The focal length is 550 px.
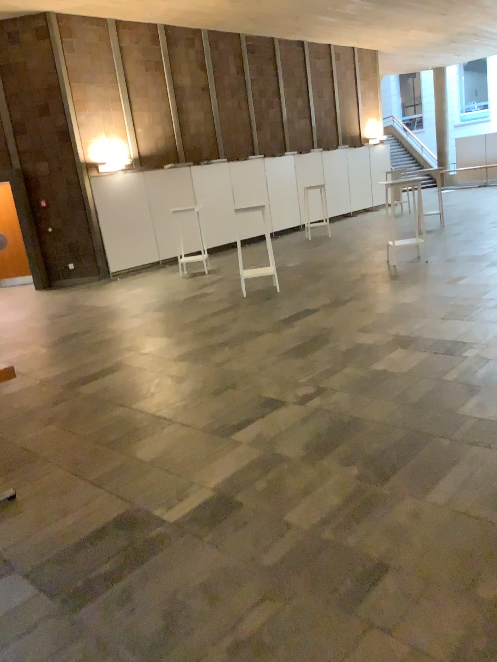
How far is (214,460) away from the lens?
10.3 ft

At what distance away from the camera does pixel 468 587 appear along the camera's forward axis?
78.3 inches

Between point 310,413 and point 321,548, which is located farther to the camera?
point 310,413

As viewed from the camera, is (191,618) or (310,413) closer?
(191,618)

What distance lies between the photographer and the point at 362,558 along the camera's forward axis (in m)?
2.20

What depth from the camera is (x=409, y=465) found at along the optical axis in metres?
2.82

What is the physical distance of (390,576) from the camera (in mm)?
2086

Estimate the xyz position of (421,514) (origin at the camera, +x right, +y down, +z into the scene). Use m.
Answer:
(0.76, 0.84, 2.42)

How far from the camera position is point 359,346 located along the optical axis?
15.1ft

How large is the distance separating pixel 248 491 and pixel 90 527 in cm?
78

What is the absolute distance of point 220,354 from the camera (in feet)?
16.1

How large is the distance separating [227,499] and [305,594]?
2.51ft

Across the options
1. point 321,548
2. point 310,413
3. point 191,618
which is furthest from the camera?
point 310,413

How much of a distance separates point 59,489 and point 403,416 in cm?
204

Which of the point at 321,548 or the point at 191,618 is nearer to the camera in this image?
the point at 191,618

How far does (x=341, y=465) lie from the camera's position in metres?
2.90

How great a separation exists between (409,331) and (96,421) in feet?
8.89

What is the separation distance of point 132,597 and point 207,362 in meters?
2.71

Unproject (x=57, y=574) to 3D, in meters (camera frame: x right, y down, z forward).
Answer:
(-0.81, 1.06, 2.35)

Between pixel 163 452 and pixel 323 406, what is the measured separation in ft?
3.57

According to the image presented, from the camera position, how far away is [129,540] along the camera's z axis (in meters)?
2.51

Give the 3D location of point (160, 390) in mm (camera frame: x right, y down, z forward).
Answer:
(-673, 518, 4289)

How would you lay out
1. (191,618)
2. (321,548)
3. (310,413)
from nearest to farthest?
(191,618)
(321,548)
(310,413)
